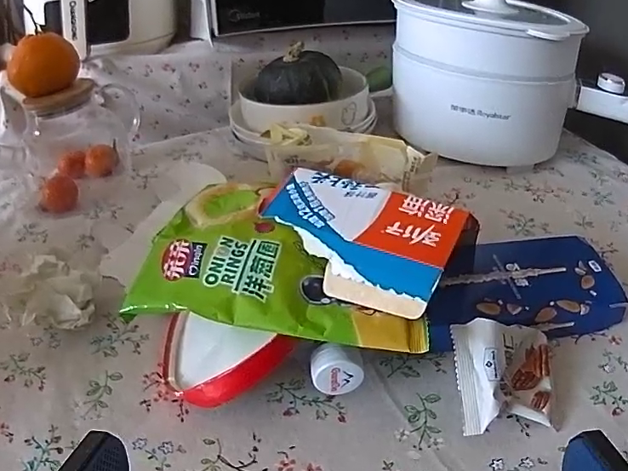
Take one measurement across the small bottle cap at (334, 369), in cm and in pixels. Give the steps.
True span ≈ 3.4 cm
Edges: (309, 374), (362, 364)
Span in the image = √((362 - 309)² + (374 - 364)²) = 54 px
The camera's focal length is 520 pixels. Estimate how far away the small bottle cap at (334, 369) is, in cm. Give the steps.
Distance from the camera = focal length · true span / span in the image = 520 · 3.4 / 54 = 32.7 cm
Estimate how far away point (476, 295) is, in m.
0.373
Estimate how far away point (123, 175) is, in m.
0.610
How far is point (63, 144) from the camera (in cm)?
52.2
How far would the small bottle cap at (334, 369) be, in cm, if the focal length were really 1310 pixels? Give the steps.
Distance from the camera = focal length · true span / span in the image = 1310 · 3.4 / 54 = 82.5 cm
